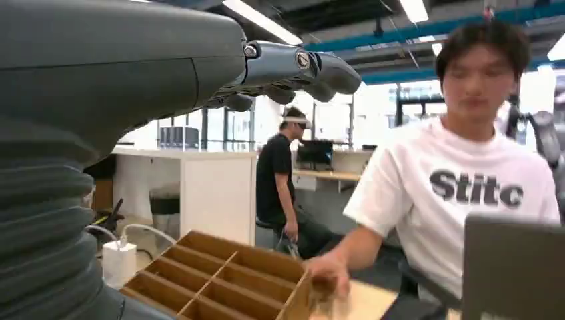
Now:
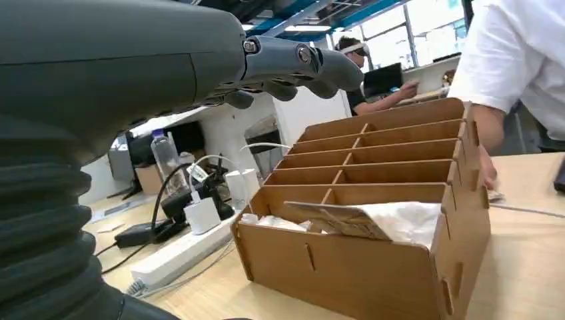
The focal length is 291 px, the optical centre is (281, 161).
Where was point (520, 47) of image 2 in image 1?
[400, 188]
